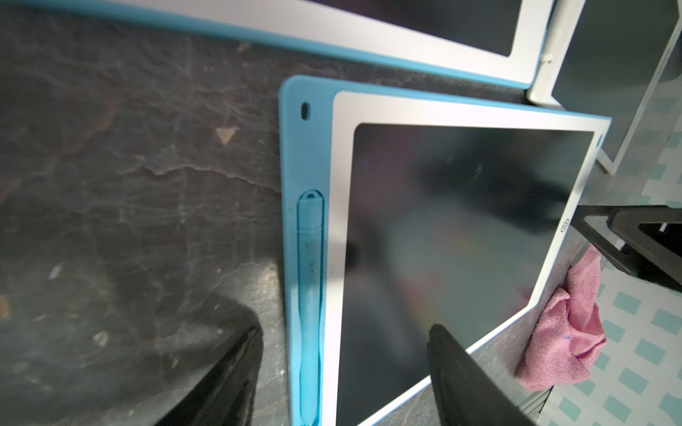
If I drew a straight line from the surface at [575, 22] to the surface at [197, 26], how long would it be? Roughly 19.3 cm.
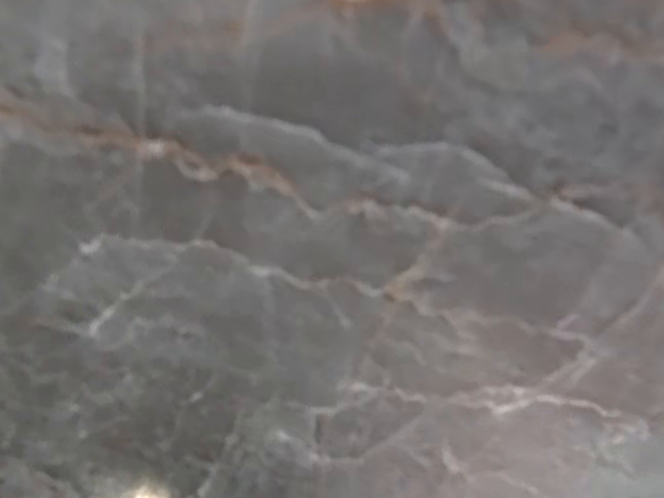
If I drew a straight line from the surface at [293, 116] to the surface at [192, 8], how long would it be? Roughly 1.3 cm.
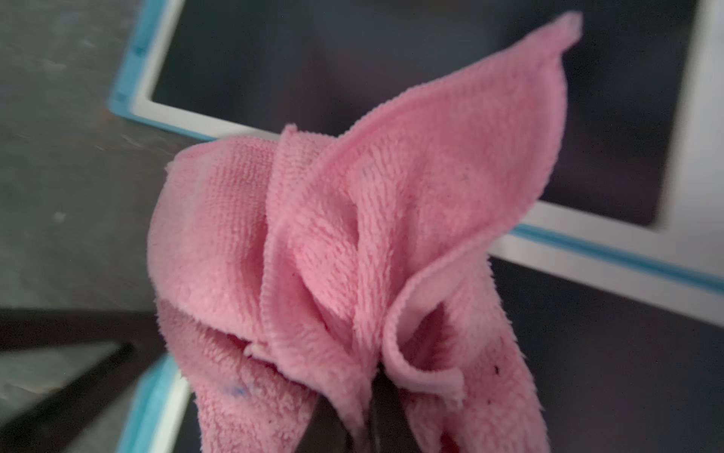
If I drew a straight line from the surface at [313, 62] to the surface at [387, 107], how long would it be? Roughly 5.7 cm.
